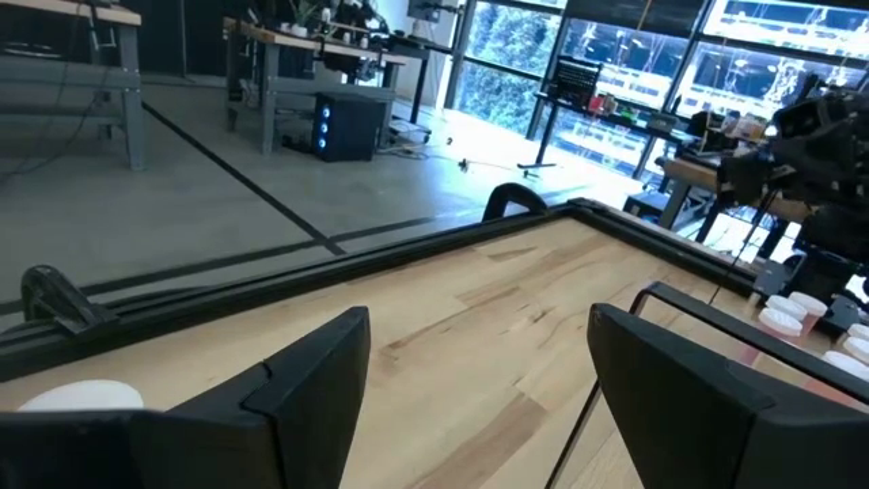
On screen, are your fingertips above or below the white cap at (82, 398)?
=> The fingertips appear above the white cap at (82, 398) in the picture.
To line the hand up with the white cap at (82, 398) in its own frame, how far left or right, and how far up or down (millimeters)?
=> It's 165mm to the left and 70mm down.
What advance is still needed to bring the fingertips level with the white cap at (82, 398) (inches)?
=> About 2.3in along the axis.
